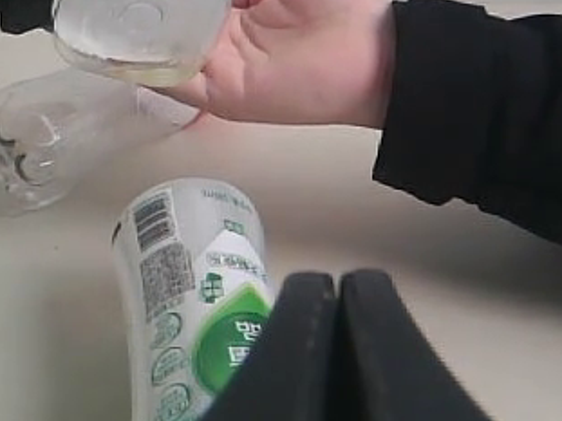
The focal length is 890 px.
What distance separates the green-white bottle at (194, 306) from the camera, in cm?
Estimated at 31.9 centimeters.

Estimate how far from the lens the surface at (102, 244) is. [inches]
Close to 17.4 inches.

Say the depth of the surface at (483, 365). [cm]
I'd say 38.3 centimeters.

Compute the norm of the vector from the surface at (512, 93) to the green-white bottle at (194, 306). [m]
I'd say 0.144 meters.

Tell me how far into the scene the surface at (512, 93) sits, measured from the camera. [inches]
That's 13.3 inches.

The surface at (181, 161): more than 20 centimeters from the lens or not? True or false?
true

